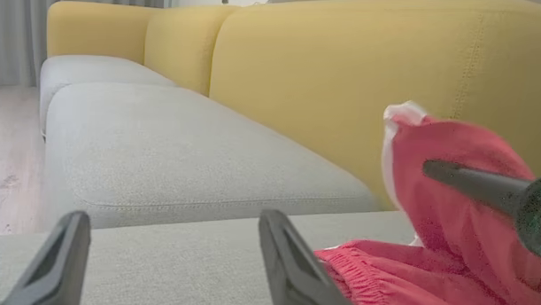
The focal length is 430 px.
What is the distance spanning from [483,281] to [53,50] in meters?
2.78

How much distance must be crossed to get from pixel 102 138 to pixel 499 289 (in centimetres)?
69.5

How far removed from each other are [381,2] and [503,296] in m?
0.82

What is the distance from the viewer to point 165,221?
0.61 meters

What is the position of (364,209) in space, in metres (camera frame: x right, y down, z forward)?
(0.159, 0.101, 0.802)

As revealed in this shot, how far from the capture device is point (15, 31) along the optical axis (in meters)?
3.14

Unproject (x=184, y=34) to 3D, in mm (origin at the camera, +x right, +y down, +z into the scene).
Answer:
(-394, -544, 1997)

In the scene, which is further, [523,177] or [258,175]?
[258,175]

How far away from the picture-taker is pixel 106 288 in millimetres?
312

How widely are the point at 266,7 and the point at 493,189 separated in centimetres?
127.8

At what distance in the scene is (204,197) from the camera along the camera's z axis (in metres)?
0.65

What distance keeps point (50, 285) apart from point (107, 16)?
9.340ft

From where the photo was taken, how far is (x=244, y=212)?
674mm

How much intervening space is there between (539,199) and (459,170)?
52 millimetres

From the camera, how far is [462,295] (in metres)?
0.32

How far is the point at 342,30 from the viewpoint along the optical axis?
1.03m

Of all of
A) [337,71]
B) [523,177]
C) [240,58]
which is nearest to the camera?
[523,177]

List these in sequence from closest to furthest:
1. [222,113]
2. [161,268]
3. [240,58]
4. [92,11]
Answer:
[161,268] → [222,113] → [240,58] → [92,11]

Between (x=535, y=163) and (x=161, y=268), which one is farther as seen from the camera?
(x=535, y=163)

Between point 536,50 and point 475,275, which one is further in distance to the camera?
point 536,50

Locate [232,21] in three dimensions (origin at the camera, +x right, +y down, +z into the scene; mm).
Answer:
(-142, -471, 1610)

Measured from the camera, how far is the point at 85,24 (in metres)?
2.57

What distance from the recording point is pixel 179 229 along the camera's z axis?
1.520ft
